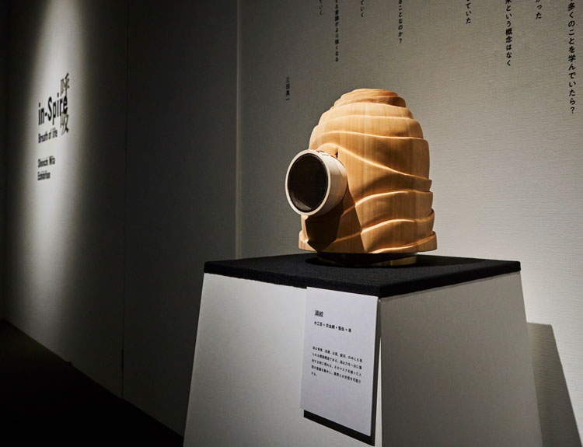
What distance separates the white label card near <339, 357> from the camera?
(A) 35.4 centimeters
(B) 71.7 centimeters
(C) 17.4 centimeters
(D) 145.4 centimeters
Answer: (D) 145.4 centimeters
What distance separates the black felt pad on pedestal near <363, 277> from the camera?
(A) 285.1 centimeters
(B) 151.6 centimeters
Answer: (B) 151.6 centimeters
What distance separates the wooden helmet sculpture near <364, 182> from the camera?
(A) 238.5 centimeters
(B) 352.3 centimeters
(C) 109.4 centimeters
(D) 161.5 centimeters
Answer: (D) 161.5 centimeters
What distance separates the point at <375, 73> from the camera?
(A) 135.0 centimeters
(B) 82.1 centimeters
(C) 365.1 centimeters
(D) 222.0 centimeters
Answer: (D) 222.0 centimeters
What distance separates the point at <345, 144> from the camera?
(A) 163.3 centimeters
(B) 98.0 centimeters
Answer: (A) 163.3 centimeters
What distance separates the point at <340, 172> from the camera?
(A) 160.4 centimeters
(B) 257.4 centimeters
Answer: (A) 160.4 centimeters
